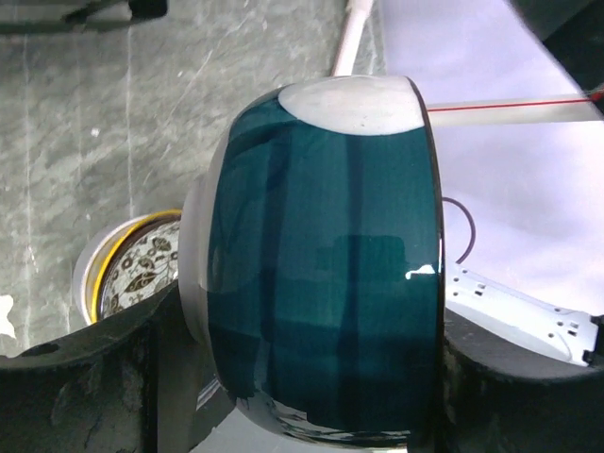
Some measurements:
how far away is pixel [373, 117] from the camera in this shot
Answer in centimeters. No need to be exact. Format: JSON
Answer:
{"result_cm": 9}
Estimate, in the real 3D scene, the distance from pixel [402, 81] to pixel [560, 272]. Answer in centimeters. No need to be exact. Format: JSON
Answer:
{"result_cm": 73}
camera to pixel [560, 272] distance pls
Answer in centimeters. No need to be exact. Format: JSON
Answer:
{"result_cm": 69}
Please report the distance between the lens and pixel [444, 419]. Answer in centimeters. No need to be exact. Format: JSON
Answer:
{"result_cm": 8}
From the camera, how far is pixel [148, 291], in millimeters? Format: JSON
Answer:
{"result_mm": 347}
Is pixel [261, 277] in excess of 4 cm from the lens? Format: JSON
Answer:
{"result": true}
